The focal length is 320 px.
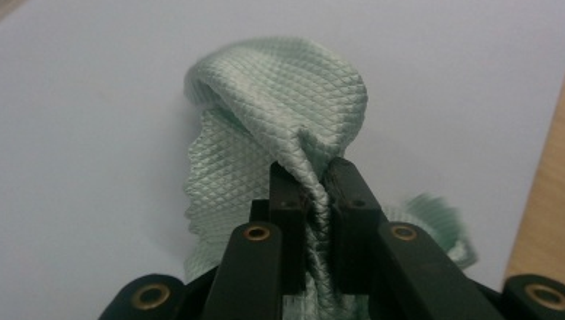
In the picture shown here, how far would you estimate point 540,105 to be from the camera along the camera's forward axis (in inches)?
8.61

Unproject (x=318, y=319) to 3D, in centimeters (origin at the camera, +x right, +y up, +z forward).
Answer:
(1.0, -4.5, 8.8)

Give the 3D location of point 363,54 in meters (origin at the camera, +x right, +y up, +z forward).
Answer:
(0.062, 0.082, 0.245)

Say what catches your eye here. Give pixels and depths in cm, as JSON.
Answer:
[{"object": "green cloth", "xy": [280, 99], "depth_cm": 12.6}]

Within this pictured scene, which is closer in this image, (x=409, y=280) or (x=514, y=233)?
(x=409, y=280)

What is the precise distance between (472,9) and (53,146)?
34.6 cm

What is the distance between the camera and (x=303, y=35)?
25.7cm

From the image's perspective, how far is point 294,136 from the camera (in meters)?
0.10

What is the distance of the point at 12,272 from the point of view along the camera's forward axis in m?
0.15

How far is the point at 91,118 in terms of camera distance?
20.7cm

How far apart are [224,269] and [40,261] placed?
149 millimetres

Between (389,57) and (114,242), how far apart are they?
0.734 ft

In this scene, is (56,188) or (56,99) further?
(56,99)

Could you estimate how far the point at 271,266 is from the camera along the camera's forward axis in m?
0.06

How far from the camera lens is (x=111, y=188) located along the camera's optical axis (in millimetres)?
179

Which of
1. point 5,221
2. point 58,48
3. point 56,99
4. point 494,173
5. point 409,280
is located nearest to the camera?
point 409,280

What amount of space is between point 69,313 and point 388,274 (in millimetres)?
151

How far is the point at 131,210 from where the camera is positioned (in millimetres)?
172
